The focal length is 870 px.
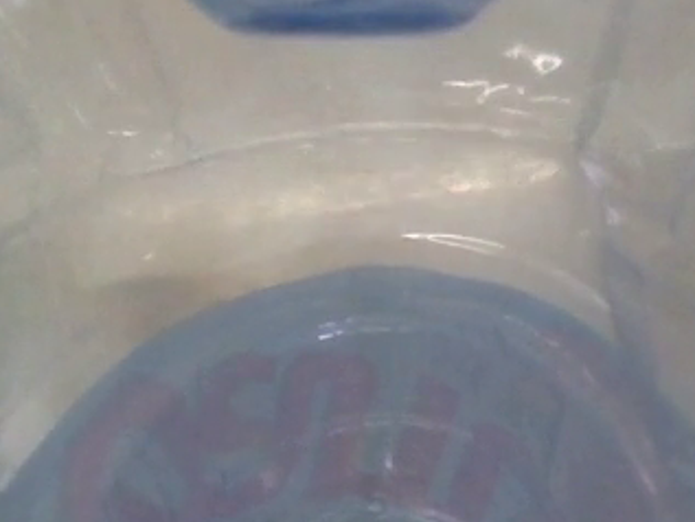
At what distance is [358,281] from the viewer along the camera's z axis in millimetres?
178

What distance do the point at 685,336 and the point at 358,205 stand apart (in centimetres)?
6.8

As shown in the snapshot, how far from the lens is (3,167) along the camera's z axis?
205 mm

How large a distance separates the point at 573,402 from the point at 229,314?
7.6 cm

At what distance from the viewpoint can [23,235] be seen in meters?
0.203

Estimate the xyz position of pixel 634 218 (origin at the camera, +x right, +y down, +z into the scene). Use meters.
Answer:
(0.052, -0.008, 0.153)

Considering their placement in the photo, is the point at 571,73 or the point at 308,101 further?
the point at 308,101

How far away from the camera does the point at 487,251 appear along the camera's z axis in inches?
6.52

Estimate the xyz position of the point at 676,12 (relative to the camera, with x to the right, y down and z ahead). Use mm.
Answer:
(55, -41, 144)

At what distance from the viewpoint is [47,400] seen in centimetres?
19.2

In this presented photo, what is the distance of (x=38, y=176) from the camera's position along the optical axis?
203 mm

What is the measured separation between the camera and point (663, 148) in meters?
0.149

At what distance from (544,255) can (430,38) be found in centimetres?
4.6

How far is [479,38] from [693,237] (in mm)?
53

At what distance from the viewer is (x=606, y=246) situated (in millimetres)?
157

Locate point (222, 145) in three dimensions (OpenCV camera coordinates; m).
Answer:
(-0.026, -0.024, 0.185)

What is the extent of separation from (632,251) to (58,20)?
0.429 feet

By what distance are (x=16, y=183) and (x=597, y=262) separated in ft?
0.432

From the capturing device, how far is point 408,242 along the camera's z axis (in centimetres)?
17.2
